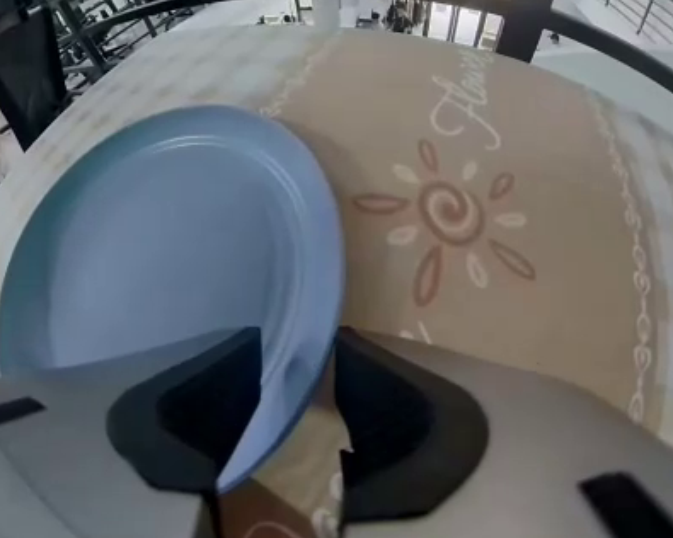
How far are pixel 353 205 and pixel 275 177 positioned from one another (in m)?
0.051

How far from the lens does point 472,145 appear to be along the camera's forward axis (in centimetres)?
16.8

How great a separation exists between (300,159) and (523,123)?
0.194 m

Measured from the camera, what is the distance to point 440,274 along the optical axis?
140 mm

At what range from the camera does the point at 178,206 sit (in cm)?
14.5

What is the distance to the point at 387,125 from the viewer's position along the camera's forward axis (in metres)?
0.177

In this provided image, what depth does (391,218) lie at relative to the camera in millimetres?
151

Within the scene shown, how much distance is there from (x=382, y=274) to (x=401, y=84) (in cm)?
17.9

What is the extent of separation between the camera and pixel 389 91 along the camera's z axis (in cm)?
19.1

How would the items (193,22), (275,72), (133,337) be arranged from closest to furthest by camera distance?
1. (133,337)
2. (275,72)
3. (193,22)

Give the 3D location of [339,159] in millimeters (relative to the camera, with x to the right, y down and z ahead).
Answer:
(4, -75, 167)

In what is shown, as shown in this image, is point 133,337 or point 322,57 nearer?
point 133,337

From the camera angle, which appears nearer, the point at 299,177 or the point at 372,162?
the point at 299,177

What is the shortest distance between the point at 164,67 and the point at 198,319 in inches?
14.45

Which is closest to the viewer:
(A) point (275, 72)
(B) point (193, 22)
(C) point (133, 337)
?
(C) point (133, 337)

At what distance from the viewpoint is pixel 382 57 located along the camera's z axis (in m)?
0.212

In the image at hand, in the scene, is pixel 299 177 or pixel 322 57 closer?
pixel 299 177

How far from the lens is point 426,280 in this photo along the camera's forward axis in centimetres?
13.9

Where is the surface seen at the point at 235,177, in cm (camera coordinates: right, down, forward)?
(-6.3, -5.6, 14.6)

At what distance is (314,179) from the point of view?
134 millimetres

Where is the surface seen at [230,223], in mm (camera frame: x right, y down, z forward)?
(-62, -25, 142)

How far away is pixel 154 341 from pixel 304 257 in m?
0.103

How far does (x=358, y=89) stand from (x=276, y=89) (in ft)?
0.260
